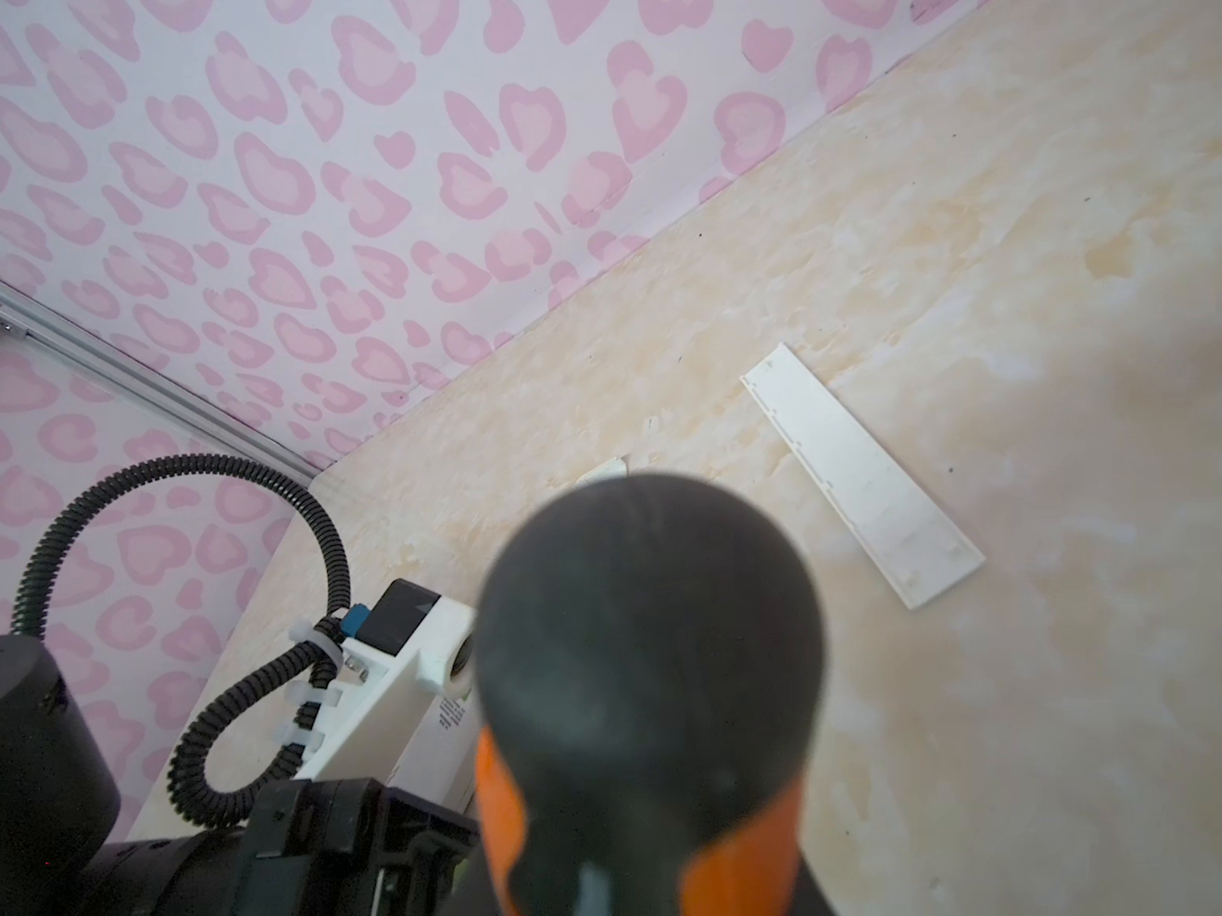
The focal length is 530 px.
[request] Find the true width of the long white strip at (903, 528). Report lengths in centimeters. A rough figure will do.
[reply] Around 3 centimeters across.
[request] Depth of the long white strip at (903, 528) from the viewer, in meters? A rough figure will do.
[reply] I'd estimate 0.20 meters.
